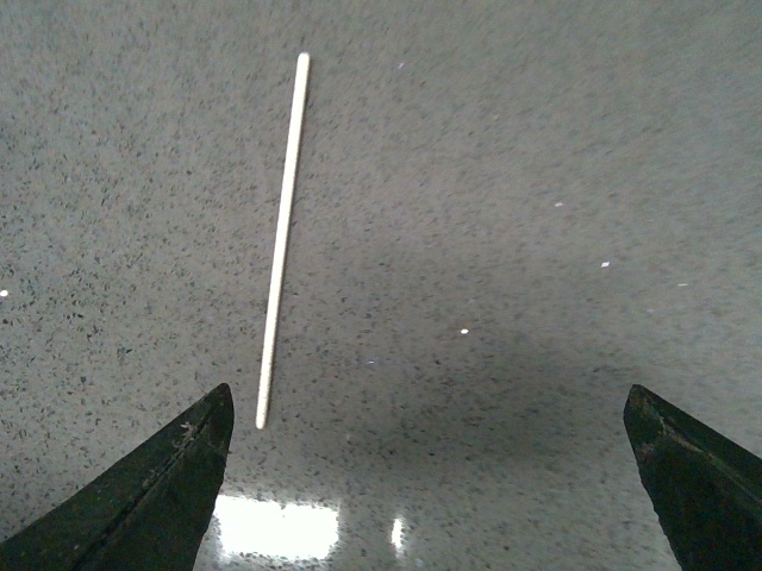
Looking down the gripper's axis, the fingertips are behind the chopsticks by 17 cm.
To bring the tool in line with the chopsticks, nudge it left.
